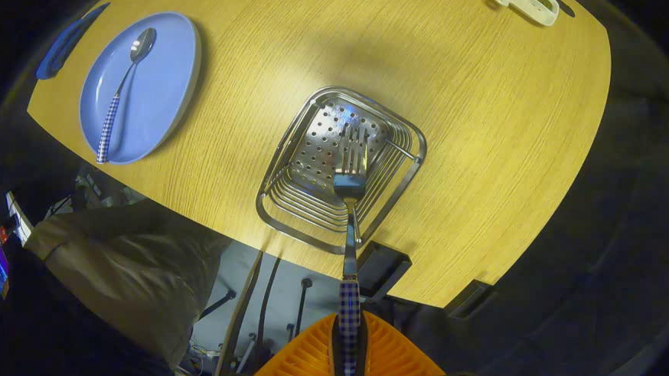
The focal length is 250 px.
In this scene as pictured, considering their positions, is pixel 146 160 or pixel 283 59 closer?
pixel 283 59

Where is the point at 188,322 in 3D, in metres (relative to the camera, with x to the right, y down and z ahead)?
(-0.238, 0.230, 0.292)

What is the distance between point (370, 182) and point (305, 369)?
0.633ft

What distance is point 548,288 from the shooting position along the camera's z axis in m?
0.25

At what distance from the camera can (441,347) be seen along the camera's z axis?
1.725ft

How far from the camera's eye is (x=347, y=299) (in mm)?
124

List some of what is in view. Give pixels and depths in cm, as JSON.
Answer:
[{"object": "wooden table", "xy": [391, 47], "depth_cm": 20.2}, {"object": "blue-checked handle", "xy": [349, 317], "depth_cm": 11.6}, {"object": "perforated steel floor", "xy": [318, 150], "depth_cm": 22.7}]

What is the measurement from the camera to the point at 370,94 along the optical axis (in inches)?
8.68

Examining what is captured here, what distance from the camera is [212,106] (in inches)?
8.79

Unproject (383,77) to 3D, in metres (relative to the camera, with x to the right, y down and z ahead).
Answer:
(0.044, -0.121, 0.214)

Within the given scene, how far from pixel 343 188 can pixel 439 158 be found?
12.0 centimetres

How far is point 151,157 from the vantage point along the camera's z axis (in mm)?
237

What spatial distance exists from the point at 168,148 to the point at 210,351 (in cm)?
149.7

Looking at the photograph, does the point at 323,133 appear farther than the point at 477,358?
No

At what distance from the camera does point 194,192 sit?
0.26 m

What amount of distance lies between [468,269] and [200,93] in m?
0.41

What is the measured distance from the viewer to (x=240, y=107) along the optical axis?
225 millimetres

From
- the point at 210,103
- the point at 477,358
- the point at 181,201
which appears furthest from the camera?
the point at 477,358
